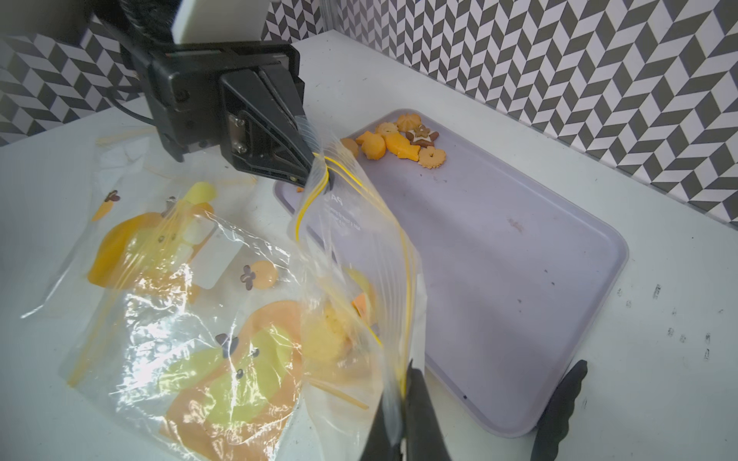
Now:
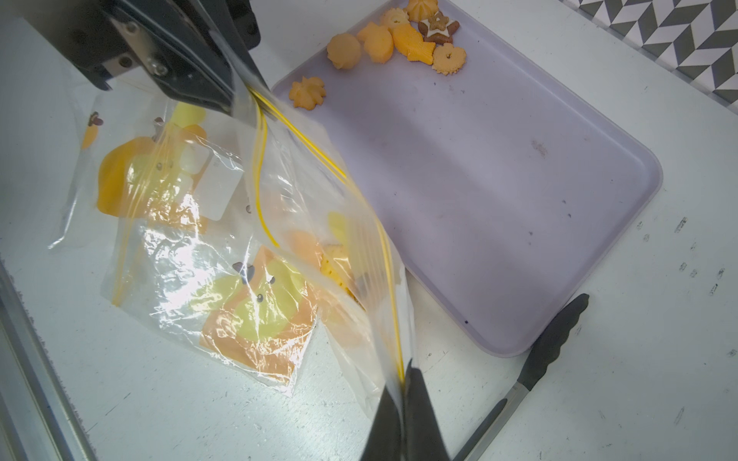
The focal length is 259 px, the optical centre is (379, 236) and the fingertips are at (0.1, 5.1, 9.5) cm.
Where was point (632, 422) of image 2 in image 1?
out of view
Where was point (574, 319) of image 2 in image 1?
[577, 389]
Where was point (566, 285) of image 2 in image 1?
[562, 352]
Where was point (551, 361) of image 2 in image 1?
[561, 439]
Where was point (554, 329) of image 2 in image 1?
[559, 401]
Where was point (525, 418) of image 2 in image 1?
out of view
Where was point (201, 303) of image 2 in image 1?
[171, 380]
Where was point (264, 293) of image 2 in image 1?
[245, 367]
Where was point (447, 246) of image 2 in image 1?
[440, 316]
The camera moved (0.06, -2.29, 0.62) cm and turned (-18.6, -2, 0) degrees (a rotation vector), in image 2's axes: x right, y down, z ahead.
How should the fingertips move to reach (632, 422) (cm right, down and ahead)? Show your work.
Same point in image 1: out of view, so can't triangulate
Estimated depth ~ 22.1 cm
Right of the camera ~ 21.6 cm
Down from the camera ~ 14.9 cm
Offset = (right, down, depth) - fingertips = (21.6, 14.9, 22.1) - (0.1, 5.1, 9.5) = (21.5, 9.8, 12.6) cm
Would the fingertips close on that exact spot? no
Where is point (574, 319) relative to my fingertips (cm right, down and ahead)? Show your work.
Same point in image 1: (577, 389)
Lens distortion: small, but non-square pixels can throw off triangulation
Estimated depth ~ 23.9 cm
Right of the camera ~ 18.0 cm
Down from the camera ~ 7.1 cm
Offset = (right, down, depth) - fingertips = (18.0, 7.1, 23.9) - (0.1, 5.1, 9.5) = (17.9, 2.0, 14.4) cm
Would the fingertips close on that exact spot? no
